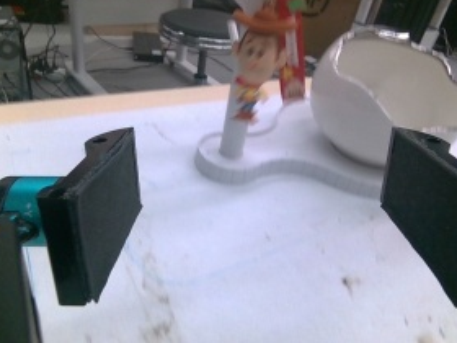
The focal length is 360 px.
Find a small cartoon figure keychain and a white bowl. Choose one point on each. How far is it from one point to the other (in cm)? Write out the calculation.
Small cartoon figure keychain: pixel (257, 51), depth ≈ 23.1 cm
White bowl: pixel (384, 85), depth ≈ 36.2 cm
Difference across the image ≈ 14.1 cm
Depth difference = 36.2 − 23.1 = 13.1 cm
Straight-line distance = √(difference across the image² + depth difference²) = √(14.1² + 13.1²) = 19.2 cm
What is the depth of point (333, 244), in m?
0.251
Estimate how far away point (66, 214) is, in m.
0.067
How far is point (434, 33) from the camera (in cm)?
240.3
